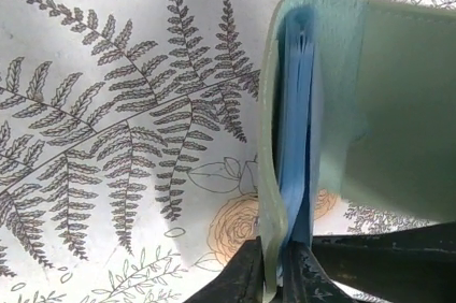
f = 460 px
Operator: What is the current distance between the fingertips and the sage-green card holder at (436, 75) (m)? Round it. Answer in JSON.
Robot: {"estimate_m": 0.08}
